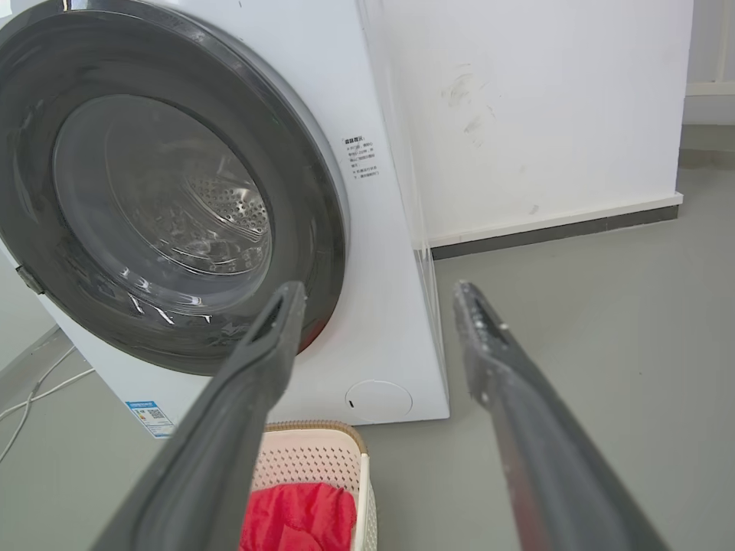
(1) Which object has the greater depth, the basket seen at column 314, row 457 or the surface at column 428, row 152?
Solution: the surface at column 428, row 152
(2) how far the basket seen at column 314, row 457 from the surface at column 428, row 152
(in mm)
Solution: ~831 millimetres
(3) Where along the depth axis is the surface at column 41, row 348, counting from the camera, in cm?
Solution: ~137.5 centimetres
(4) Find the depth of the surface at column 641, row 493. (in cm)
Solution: ~51.8 centimetres
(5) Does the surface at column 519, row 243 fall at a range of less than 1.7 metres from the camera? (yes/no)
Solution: yes
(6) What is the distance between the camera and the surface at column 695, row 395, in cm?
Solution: ~61.7 centimetres
